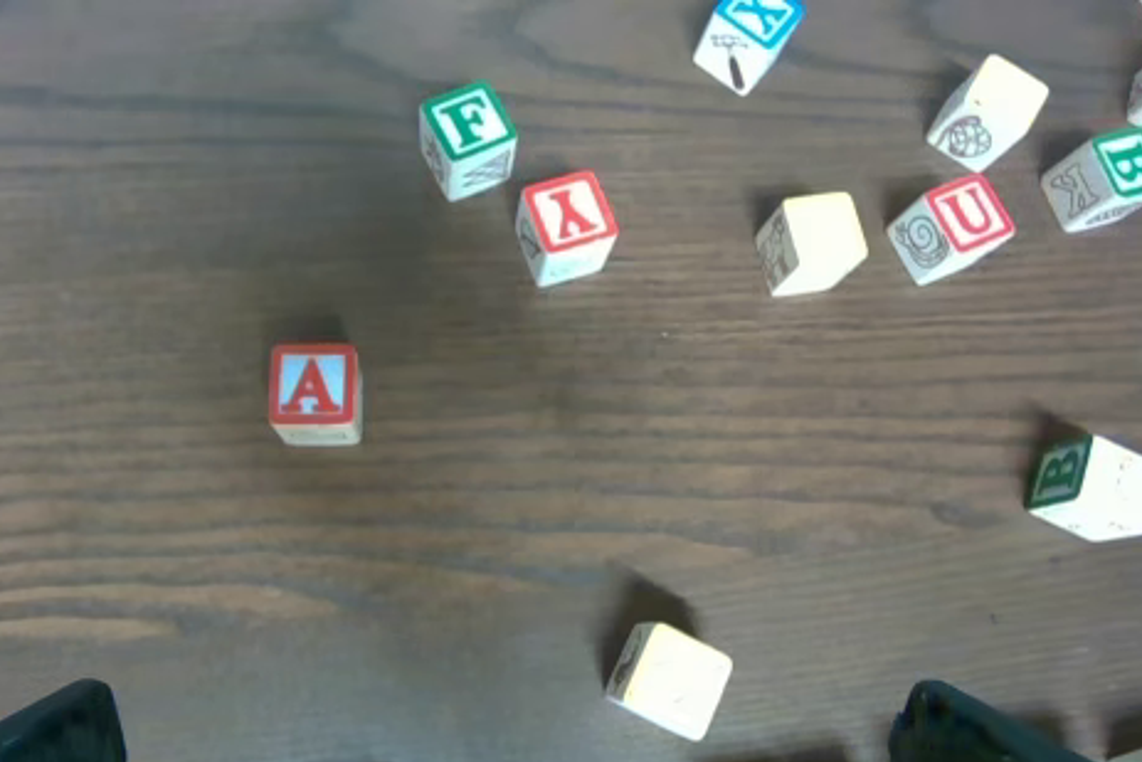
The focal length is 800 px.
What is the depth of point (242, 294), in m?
0.323
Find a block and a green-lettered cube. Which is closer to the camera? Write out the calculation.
Block: at (674, 669), depth ≈ 27.3 cm
Green-lettered cube: at (1096, 484), depth ≈ 30.3 cm
Depths: 27.3 < 30.3
Closer to the camera: block
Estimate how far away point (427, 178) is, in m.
0.343
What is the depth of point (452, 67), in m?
0.357
